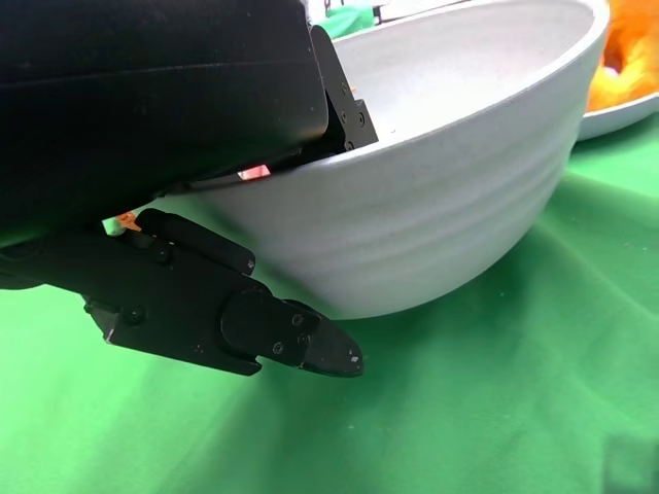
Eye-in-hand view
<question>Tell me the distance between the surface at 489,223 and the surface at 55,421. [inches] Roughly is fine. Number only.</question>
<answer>8</answer>
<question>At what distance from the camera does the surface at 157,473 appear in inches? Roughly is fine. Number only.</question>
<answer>6</answer>
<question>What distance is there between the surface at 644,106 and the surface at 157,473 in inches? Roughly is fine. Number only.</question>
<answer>14</answer>
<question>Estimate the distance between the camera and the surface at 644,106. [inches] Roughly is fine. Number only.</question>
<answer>11</answer>
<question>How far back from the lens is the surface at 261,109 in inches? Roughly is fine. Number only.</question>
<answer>3</answer>
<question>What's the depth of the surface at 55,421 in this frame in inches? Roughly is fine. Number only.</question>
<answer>7</answer>
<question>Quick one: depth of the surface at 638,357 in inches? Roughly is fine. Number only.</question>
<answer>5</answer>
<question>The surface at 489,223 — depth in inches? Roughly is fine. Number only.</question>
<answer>5</answer>
